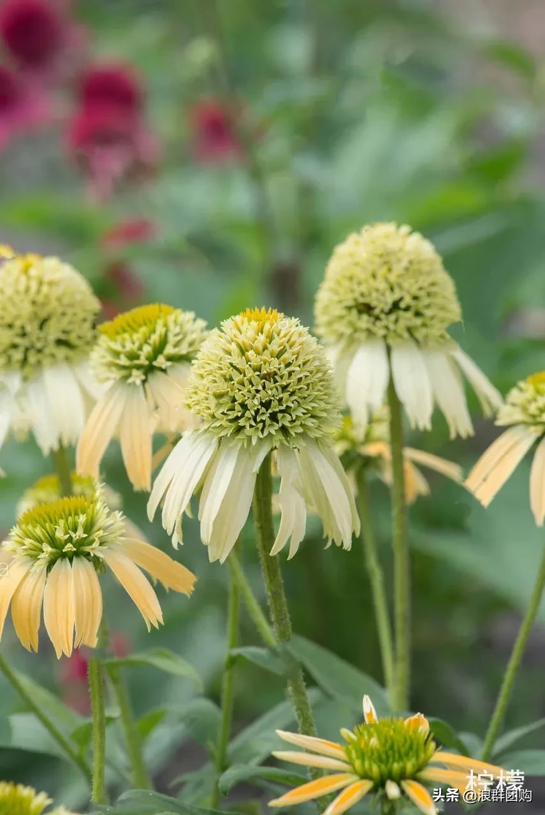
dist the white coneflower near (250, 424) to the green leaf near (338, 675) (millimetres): 109
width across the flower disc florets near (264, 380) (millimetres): 42
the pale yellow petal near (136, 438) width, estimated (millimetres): 10
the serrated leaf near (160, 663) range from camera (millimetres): 472
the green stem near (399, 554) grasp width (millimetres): 4
